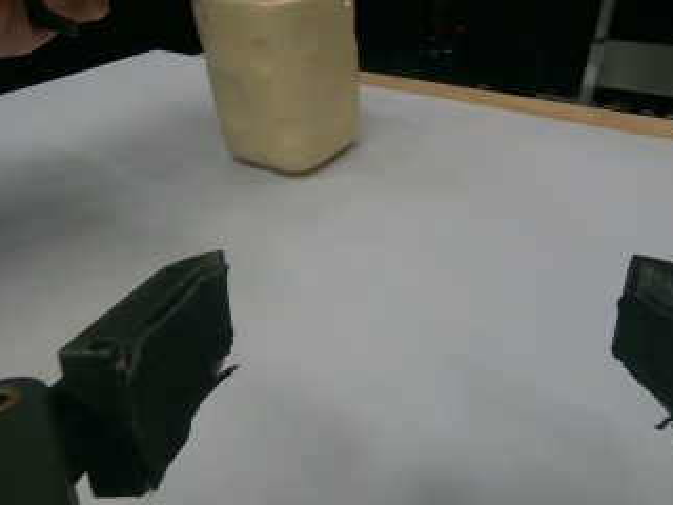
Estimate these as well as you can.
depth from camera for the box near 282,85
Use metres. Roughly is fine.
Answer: Approximately 0.28 metres
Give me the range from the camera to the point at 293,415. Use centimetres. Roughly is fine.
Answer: Approximately 17 centimetres
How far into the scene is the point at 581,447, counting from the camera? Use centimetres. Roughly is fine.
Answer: Approximately 15 centimetres
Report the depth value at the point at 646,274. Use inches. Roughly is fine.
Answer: Approximately 3 inches
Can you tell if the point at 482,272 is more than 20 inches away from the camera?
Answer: No
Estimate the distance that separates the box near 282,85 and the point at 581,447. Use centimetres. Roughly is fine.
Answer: Approximately 24 centimetres
